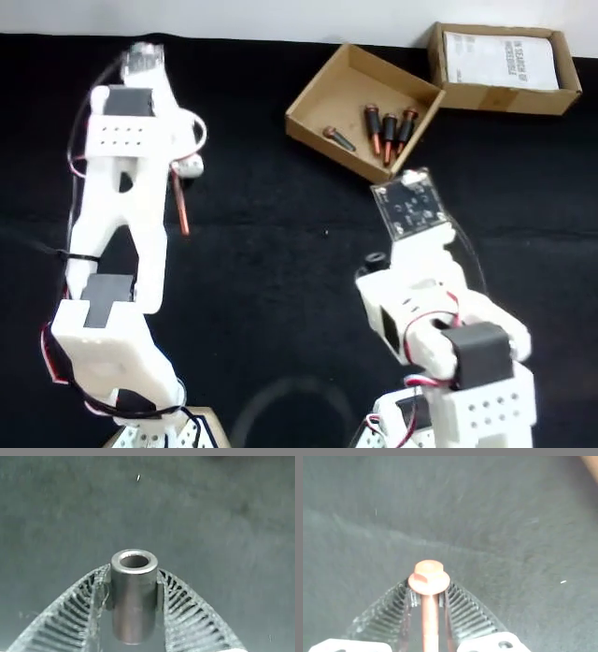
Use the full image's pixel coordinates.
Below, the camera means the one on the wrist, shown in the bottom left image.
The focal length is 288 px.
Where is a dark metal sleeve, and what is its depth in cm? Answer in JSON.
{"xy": [133, 600], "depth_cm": 12.0}
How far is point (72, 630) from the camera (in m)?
0.092
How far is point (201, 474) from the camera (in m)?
0.297
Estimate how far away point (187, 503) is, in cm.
28.9
